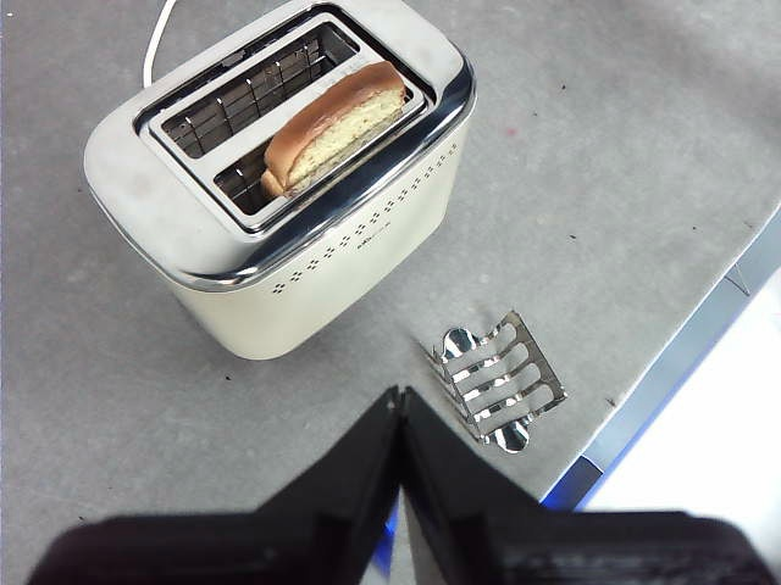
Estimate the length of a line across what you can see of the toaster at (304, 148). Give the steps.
True span ~ 24.8 cm
Edges: (157, 268), (444, 36)
Span in the image = sqrt((444 - 157)**2 + (268 - 36)**2) = 369 px
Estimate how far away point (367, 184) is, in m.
0.341
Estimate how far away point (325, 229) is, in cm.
33.2
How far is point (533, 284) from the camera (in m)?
0.522
